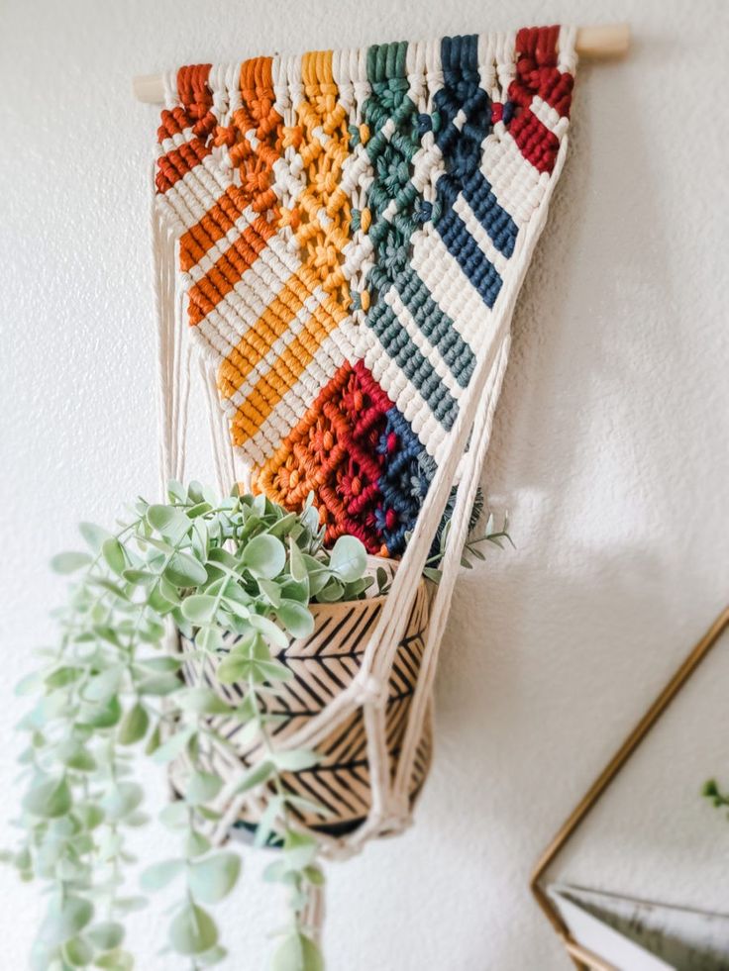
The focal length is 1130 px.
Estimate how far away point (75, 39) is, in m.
0.797
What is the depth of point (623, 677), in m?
0.712
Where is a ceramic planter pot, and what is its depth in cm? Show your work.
Pixel: (313, 702)
Edges: (240, 817), (428, 611)
Apparent size = sqrt((428 - 240)**2 + (817 - 611)**2) = 279 px
Physical size ~ 15.0 cm
Distance from the camera = focal length * physical size / apparent size = 1130 * 15.0 / 279 = 60.8 cm
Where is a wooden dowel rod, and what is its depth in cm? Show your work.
Pixel: (587, 48)
Edges: (136, 91), (627, 40)
Apparent size = sqrt((627 - 136)**2 + (91 - 40)**2) = 494 px
Physical size ~ 29.4 cm
Distance from the camera = focal length * physical size / apparent size = 1130 * 29.4 / 494 = 67.3 cm
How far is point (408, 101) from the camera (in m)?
0.694
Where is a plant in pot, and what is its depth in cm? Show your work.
Pixel: (195, 712)
Edges: (104, 965), (262, 498)
Apparent size = sqrt((262 - 104)**2 + (965 - 498)**2) = 493 px
Physical size ~ 26.0 cm
Distance from the camera = focal length * physical size / apparent size = 1130 * 26.0 / 493 = 59.6 cm
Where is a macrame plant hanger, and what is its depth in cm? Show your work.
Pixel: (358, 345)
Edges: (316, 921), (371, 48)
Apparent size = sqrt((371 - 316)**2 + (921 - 48)**2) = 875 px
Physical size ~ 54.2 cm
Distance from the camera = focal length * physical size / apparent size = 1130 * 54.2 / 875 = 70.0 cm
